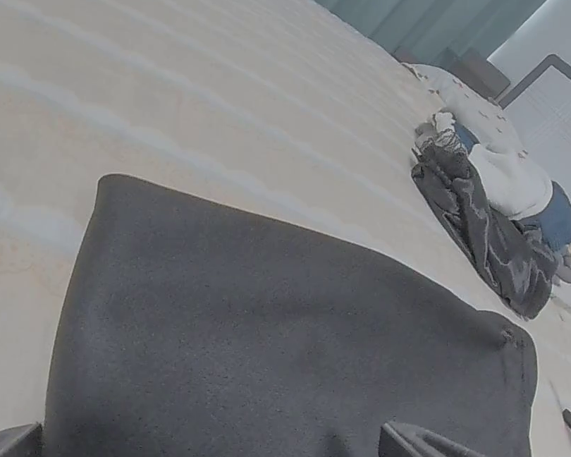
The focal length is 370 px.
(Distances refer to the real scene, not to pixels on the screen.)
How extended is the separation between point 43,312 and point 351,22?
1.68m

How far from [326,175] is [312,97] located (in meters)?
0.14

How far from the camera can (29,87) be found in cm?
14.5

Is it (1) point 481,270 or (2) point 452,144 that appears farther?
(2) point 452,144

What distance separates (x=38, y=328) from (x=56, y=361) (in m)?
0.01

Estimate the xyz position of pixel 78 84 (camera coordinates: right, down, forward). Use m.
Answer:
(-0.107, -0.079, 0.169)

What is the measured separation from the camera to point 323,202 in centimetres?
24.9

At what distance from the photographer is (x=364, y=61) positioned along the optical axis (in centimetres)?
76.6

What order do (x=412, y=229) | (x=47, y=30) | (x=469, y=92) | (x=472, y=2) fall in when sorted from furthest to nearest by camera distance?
(x=472, y=2) > (x=469, y=92) > (x=412, y=229) > (x=47, y=30)

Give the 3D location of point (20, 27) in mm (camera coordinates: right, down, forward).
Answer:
(-151, -125, 167)

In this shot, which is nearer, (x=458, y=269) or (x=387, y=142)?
(x=458, y=269)

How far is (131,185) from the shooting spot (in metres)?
0.13

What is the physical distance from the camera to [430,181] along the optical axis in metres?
0.41

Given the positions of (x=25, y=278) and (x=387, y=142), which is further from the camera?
(x=387, y=142)

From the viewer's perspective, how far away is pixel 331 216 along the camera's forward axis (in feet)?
0.81

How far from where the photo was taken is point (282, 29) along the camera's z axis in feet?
1.68

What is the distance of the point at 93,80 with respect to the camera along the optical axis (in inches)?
7.04

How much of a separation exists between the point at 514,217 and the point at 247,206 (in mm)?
402

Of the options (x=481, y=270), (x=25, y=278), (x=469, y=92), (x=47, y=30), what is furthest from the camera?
(x=469, y=92)

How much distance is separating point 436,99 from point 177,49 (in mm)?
1040

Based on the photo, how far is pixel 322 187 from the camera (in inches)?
10.36

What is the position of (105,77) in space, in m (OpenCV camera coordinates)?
(-0.100, -0.089, 0.187)

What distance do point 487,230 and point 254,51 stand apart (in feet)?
1.01
